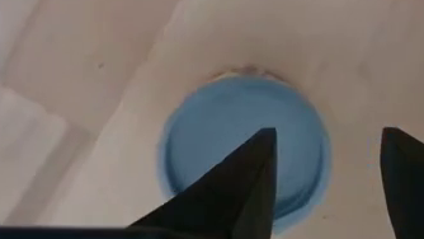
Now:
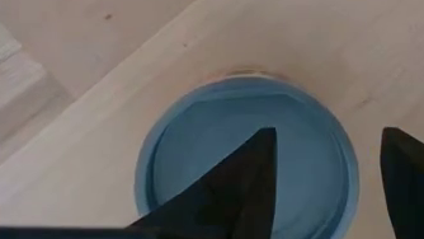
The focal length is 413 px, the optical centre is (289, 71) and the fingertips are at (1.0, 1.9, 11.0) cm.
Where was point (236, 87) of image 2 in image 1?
[217, 88]
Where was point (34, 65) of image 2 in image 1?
[59, 119]
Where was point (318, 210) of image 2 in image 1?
[303, 169]
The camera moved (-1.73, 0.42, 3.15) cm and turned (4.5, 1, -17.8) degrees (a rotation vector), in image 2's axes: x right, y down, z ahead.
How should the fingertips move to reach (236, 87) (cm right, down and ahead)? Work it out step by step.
Same point in image 1: (217, 88)
Lens distortion: small
With the camera's turn undone = (217, 88) rotated by (-4.5, -1, 17.8) degrees = (203, 96)
Shift in x = 203 - 236 = -33 px
Pixels from centre = 203 - 289 = -86 px
Depth = (focal length * move right - pixels from centre * move ahead) / shift = (413 * (-1.73) - (-86) * 3.15) / (-33) = (-714.49 - (-270.9)) / (-33) = -443.59 / (-33) = 13.4 cm
Right of the camera = (x - centre x) * depth / focal length = (236 - 289) * 13.4 / 413 = -1.7 cm
Down from the camera = (y - centre y) * depth / focal length = (87 - 71) * 13.4 / 413 = 0.5 cm
From the fingertips = (right, down, depth) - fingertips = (-1.7, 0.5, 13.4) - (1.0, 1.9, 11.0) = (-2.7, -1.4, 2.4) cm
If I closed now, would that point be between the fingertips? no
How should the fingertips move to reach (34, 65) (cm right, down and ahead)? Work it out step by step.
Same point in image 1: (59, 119)
Lens distortion: small
With the camera's turn undone = (59, 119) rotated by (-4.5, -1, 17.8) degrees = (40, 77)
Shift in y = 77 - 65 = 12 px
Pixels from centre = 77 - 71 = 6 px
Depth = (focal length * move down - pixels from centre * move ahead) / shift = (413 * 0.42 - 6 * 3.15) / 12 = (173.46 - 18.9) / 12 = 154.56 / 12 = 12.9 cm
Right of the camera = (x - centre x) * depth / focal length = (34 - 289) * 12.9 / 413 = -8.0 cm
Down from the camera = (y - centre y) * depth / focal length = (65 - 71) * 12.9 / 413 = -0.2 cm
From the fingertips = (right, down, depth) - fingertips = (-8.0, -0.2, 12.9) - (1.0, 1.9, 11.0) = (-9.0, -2.1, 1.9) cm
If I closed now, would that point be between the fingertips? no
